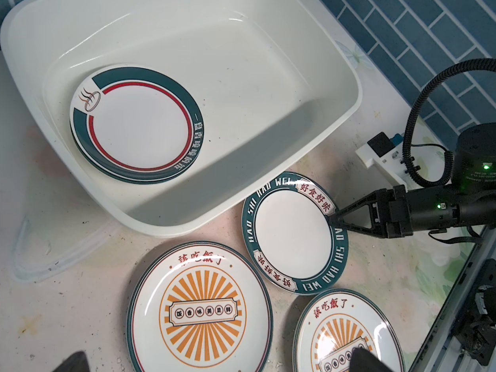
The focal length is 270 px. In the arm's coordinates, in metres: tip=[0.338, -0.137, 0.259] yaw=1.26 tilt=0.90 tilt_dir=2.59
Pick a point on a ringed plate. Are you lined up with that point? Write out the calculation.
Ringed plate: pixel (136, 121)
Where the gripper would land, going straight down: (159, 329)
Gap right in the image ≈ -0.056 m
Gap up in the image ≈ 0.248 m
Image right, in the arm's axes = (cos(yaw), sin(yaw)) = (cos(1.26), sin(1.26)) = (0.306, 0.952)
Image up, in the arm's axes = (-sin(yaw), cos(yaw)) = (-0.952, 0.306)
Move = gap right * image right + gap up * image up = -0.056 * (0.306, 0.952) + 0.248 * (-0.952, 0.306) = (-0.253, 0.023) m
Goal = tip + move = (0.338, -0.137) + (-0.253, 0.023) = (0.085, -0.114) m
Length of the move = sqrt((-0.253)^2 + 0.023^2) = 0.254 m
Lined up (within 0.02 m)? 0.254 >= 0.02, so no
